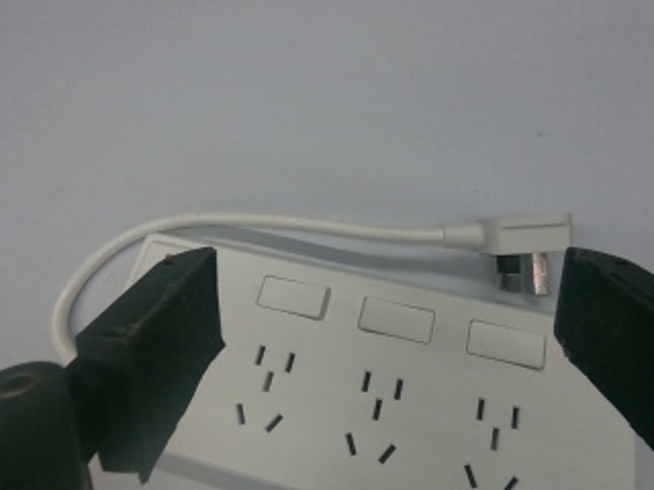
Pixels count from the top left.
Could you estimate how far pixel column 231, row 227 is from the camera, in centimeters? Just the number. 23.3
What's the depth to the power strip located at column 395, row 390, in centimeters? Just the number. 16.9
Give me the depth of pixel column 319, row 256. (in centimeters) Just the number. 22.1
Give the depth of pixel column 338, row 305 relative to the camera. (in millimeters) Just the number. 185
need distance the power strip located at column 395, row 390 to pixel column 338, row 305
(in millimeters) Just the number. 41
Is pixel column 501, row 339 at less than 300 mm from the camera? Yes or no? Yes.
